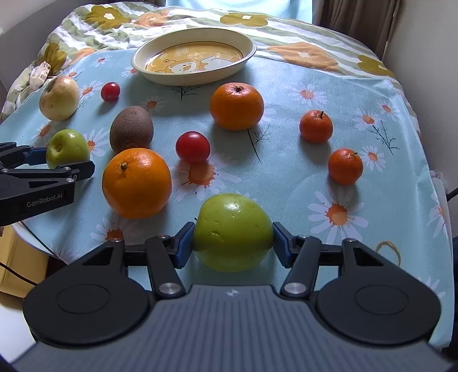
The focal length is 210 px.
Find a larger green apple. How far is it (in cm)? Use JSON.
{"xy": [232, 239], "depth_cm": 10.8}
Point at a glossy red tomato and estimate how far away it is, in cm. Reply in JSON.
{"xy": [191, 146], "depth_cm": 18.9}
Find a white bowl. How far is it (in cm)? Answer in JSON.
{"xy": [234, 39], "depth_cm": 32.6}
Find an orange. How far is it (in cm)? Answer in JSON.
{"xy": [136, 178], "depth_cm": 14.3}
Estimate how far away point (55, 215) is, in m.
0.167
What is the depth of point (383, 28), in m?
0.824
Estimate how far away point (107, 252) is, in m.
0.077
